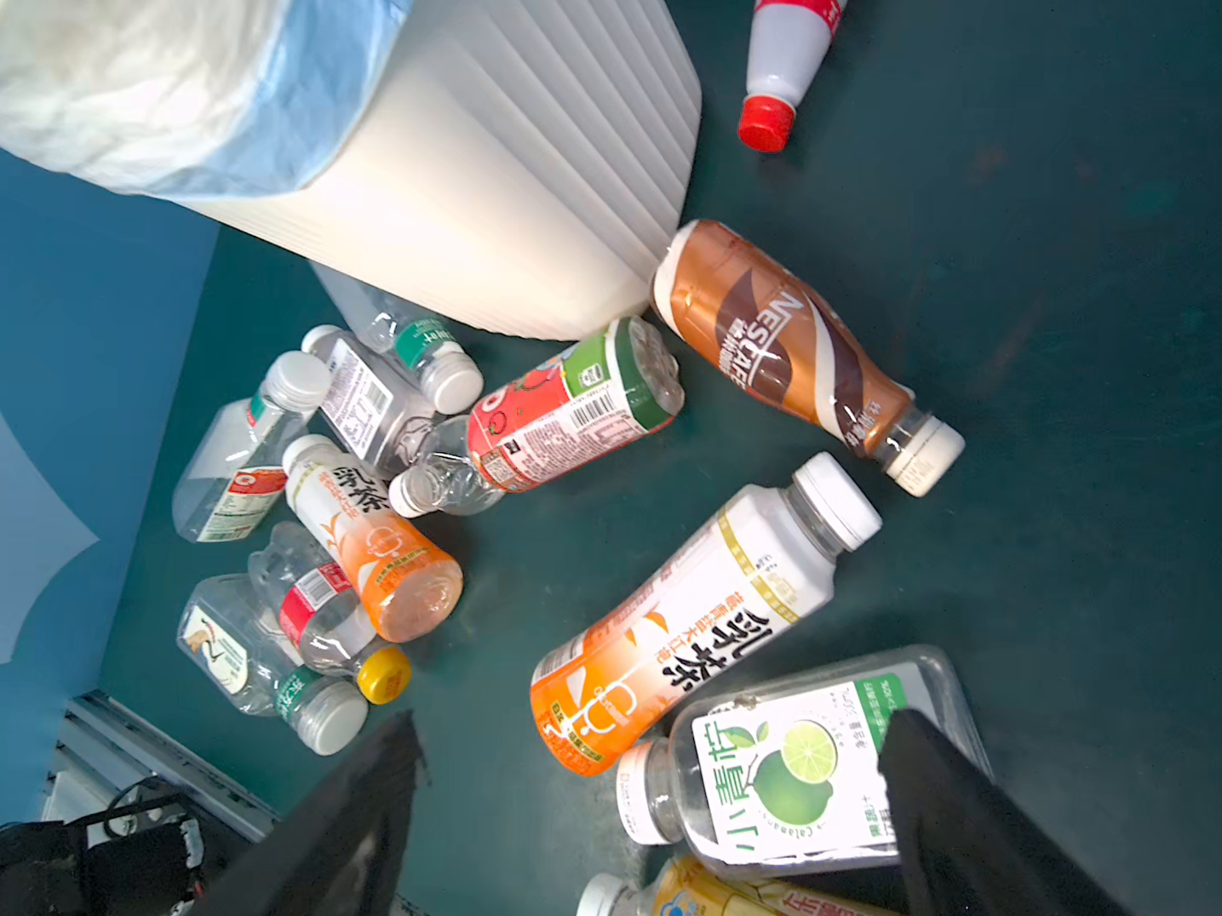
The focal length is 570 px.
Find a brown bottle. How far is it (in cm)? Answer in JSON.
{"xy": [791, 352], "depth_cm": 26.5}
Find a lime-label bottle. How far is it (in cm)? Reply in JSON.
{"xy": [791, 767], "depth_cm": 23.8}
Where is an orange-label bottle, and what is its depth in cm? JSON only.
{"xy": [676, 626], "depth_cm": 26.2}
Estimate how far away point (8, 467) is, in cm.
58.6
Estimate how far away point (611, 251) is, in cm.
30.7
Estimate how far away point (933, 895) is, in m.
0.08
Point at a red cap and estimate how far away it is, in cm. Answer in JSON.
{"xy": [767, 124], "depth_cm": 32.8}
